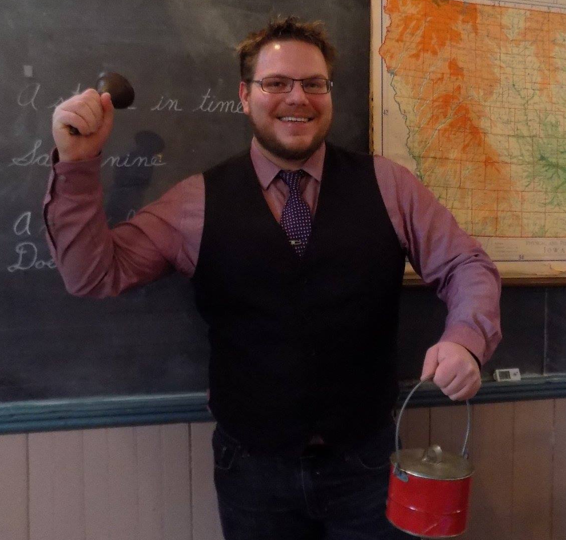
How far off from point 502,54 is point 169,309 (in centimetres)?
109

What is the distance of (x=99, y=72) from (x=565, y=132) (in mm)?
1216

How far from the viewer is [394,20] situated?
131cm

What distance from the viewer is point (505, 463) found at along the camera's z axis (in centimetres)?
144

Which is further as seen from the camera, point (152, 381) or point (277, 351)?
point (152, 381)

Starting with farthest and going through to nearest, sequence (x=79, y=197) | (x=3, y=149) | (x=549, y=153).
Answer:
(x=549, y=153) > (x=3, y=149) > (x=79, y=197)

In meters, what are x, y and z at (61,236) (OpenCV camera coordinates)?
(-0.39, -0.06, 0.93)

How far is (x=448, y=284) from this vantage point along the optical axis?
105 cm

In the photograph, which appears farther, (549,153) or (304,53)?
(549,153)

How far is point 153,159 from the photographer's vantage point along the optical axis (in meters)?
1.25

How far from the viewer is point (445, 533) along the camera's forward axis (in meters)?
0.87

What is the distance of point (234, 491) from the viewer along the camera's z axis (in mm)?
1111

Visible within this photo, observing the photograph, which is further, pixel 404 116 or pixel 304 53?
pixel 404 116

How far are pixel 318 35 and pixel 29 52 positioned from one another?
65 cm

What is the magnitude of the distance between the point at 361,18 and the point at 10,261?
1035 mm

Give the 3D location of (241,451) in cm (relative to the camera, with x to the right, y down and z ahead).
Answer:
(-9, 38, 110)

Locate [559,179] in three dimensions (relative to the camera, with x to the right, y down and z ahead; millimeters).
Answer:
(759, -248, 1420)

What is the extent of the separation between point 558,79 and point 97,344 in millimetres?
1386

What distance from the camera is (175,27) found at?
1240 millimetres

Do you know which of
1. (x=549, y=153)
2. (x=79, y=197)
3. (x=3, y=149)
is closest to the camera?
(x=79, y=197)

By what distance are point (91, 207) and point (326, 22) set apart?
771 mm

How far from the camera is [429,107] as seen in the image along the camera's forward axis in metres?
1.34

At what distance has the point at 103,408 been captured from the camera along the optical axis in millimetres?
1241
